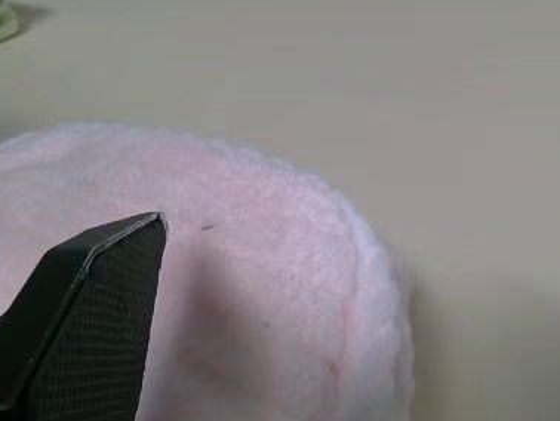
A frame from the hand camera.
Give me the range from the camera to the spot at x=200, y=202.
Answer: around 5.5 in
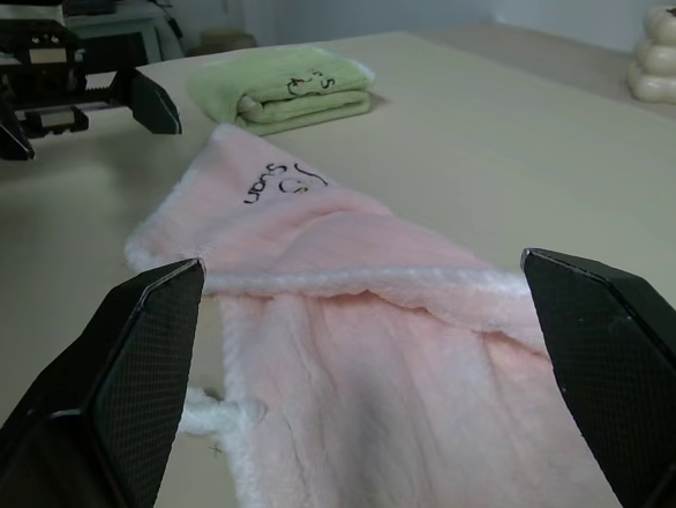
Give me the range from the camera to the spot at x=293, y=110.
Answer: around 16.3 in
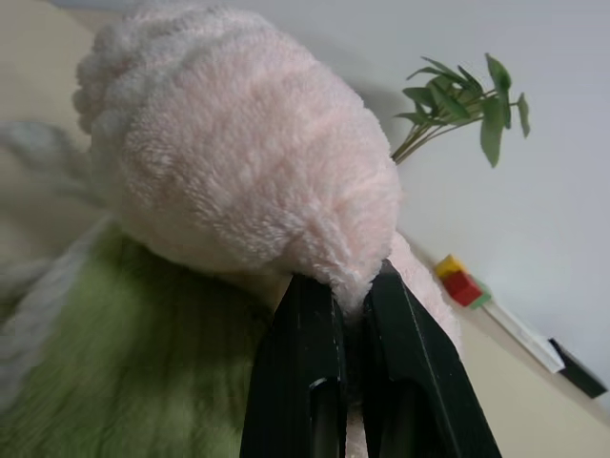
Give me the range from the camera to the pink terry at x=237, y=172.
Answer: around 2.7 in
